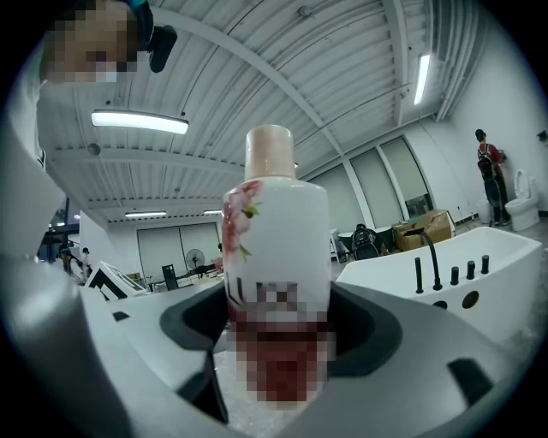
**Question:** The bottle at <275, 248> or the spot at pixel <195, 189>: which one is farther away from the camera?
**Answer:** The spot at pixel <195, 189> sits farther back.

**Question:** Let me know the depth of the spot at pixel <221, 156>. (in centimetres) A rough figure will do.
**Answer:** It's roughly 254 centimetres from the lens.

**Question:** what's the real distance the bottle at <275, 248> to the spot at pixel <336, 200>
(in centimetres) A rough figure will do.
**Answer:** Roughly 433 centimetres.

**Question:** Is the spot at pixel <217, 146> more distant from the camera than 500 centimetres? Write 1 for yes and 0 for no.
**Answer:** 0

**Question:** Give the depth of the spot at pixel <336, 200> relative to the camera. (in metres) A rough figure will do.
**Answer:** 3.87 metres from the camera.

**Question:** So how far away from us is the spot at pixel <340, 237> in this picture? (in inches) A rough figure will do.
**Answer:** It's roughly 123 inches from the lens.

